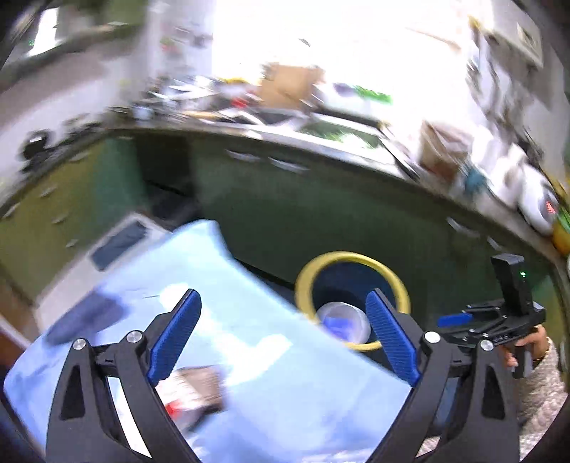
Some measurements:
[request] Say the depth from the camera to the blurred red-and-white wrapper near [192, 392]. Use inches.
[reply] roughly 7.6 in
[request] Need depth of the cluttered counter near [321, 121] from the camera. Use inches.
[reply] roughly 36.6 in
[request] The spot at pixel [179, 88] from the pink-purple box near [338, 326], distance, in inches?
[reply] roughly 57.7 in
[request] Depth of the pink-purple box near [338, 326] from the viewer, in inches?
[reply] roughly 20.1 in
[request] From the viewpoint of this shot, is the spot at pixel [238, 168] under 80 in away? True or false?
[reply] true
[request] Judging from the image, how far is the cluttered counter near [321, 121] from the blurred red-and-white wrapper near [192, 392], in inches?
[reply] roughly 41.9 in
